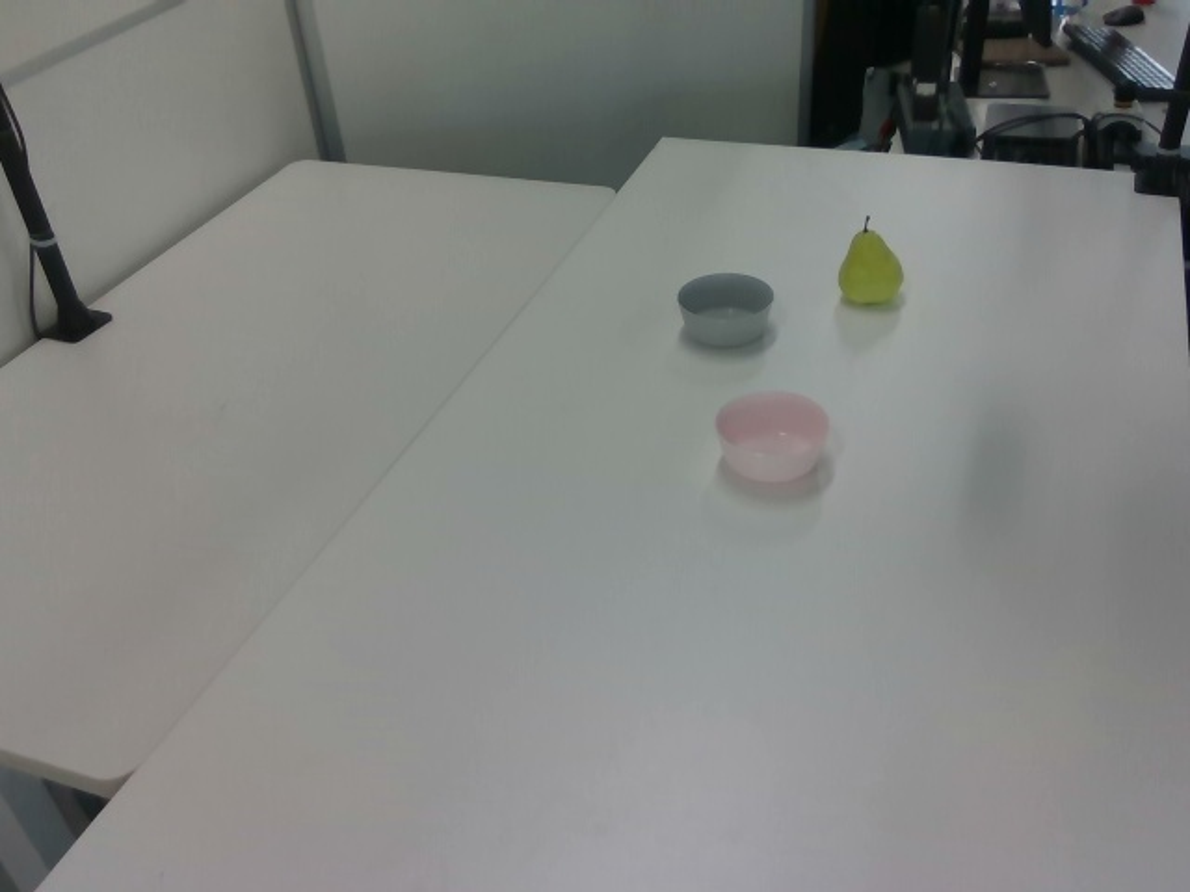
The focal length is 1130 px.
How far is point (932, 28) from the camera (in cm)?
98.0
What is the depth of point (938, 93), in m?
1.03
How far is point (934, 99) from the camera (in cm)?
102.9
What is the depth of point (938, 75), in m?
0.99
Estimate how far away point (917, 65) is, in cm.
99.6
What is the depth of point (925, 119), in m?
1.04
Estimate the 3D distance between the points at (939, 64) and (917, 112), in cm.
5.4
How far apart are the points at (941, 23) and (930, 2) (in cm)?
3.4
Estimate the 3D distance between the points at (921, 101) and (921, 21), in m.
0.07
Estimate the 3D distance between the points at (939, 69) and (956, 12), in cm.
6.5
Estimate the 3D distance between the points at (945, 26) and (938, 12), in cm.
1.4
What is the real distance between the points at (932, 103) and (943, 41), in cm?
6.0
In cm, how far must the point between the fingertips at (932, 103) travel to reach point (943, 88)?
4.3
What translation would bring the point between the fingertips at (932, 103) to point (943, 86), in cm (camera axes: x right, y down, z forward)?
2.0, -2.5, 2.9
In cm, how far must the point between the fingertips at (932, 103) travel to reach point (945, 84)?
4.4
